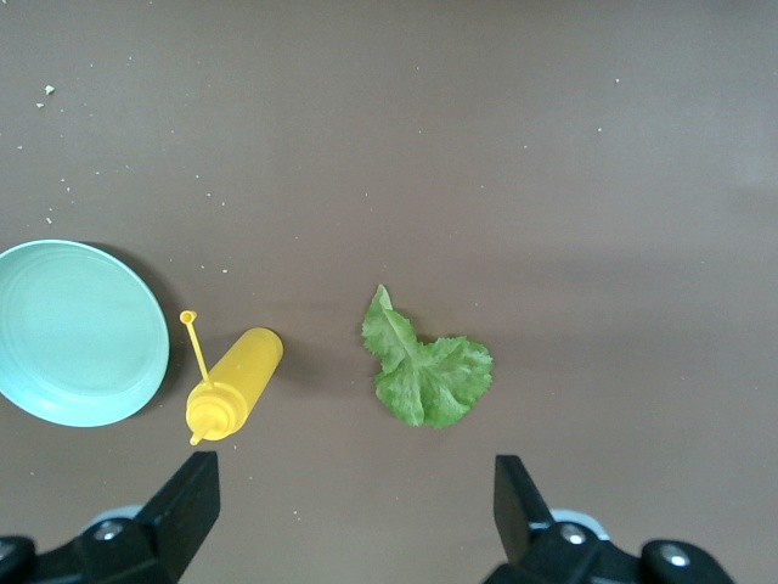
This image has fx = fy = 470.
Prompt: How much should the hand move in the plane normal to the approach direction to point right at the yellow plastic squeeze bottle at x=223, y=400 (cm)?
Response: left: 11.5 cm; down: 4.3 cm

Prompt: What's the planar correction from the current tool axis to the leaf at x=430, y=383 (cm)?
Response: right: 5.5 cm; down: 7.5 cm

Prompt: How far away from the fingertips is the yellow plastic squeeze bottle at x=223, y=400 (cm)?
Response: approx 22.4 cm

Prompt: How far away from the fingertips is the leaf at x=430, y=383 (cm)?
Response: approx 34.4 cm

